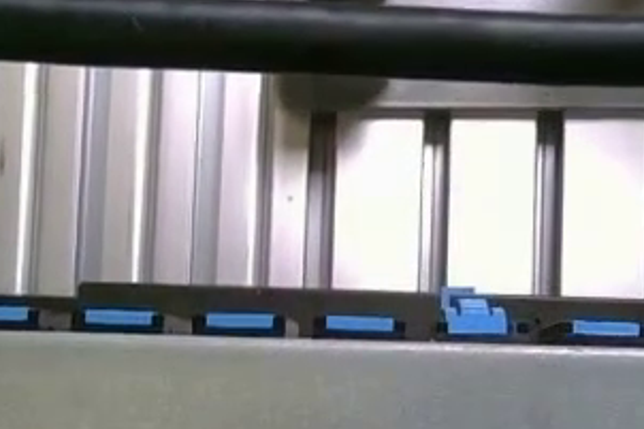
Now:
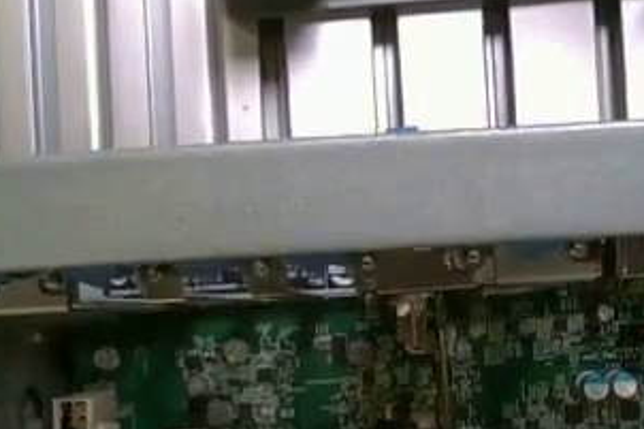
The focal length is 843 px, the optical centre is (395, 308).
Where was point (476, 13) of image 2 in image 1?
[530, 123]
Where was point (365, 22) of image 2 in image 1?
[418, 122]
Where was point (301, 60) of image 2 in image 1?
[351, 154]
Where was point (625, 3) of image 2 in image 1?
out of view
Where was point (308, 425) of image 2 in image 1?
out of view
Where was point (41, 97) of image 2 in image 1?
[88, 172]
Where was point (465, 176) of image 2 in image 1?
[532, 396]
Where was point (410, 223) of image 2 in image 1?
out of view
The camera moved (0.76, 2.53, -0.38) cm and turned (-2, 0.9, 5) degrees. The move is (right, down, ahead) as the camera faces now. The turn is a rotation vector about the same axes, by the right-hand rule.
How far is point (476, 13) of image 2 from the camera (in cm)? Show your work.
Same point in image 1: (530, 123)
Lens distortion: small
Without the rotation = (530, 123) rotated by (2, -0.9, -5) degrees = (500, 82)
Shift in y = 82 - 13 = 69 px
Pixels from centre = 82 - 308 = -226 px
Depth = (focal length * move down - pixels from centre * move ahead) / shift = (843 * 2.53 - (-226) * (-0.38)) / 69 = (2132.79 - 85.88) / 69 = 2046.91 / 69 = 29.7 cm
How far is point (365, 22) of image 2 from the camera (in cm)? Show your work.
Same point in image 1: (418, 122)
Lens distortion: small
Without the rotation = (418, 122) rotated by (2, -0.9, -5) degrees = (387, 90)
Shift in y = 90 - 22 = 68 px
Pixels from centre = 90 - 308 = -218 px
Depth = (focal length * move down - pixels from centre * move ahead) / shift = (843 * 2.53 - (-218) * (-0.38)) / 68 = (2132.79 - 82.84) / 68 = 2049.95 / 68 = 30.1 cm
